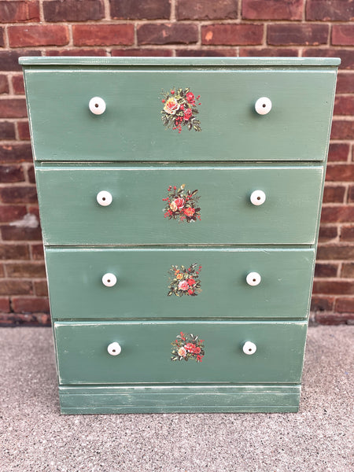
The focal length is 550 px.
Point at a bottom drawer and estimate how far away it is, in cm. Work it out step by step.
Pixel: (179, 352)
Edges: (57, 354), (302, 352)
Apparent size = sqrt((302 - 57)**2 + (354 - 352)**2) = 245 px
Physical size ~ 68.0 cm
Depth = focal length * physical size / apparent size = 550 * 68.0 / 245 = 152.7 cm
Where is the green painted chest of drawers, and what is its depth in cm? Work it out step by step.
Pixel: (180, 227)
Edges: (177, 60), (180, 410)
Apparent size = sqrt((180 - 177)**2 + (410 - 60)**2) = 350 px
Physical size ~ 89.7 cm
Depth = focal length * physical size / apparent size = 550 * 89.7 / 350 = 141.0 cm
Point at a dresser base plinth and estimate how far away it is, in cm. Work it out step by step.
Pixel: (177, 399)
Edges: (61, 399), (297, 399)
Apparent size = 297 - 61 = 236 px
Physical size ~ 67.5 cm
Depth = focal length * physical size / apparent size = 550 * 67.5 / 236 = 157.3 cm
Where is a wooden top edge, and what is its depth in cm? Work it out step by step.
Pixel: (186, 60)
Edges: (19, 60), (340, 63)
Apparent size = sqrt((340 - 19)**2 + (63 - 60)**2) = 321 px
Physical size ~ 75.7 cm
Depth = focal length * physical size / apparent size = 550 * 75.7 / 321 = 129.7 cm
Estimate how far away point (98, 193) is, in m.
1.375
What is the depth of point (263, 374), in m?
1.552
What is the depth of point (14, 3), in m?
1.704
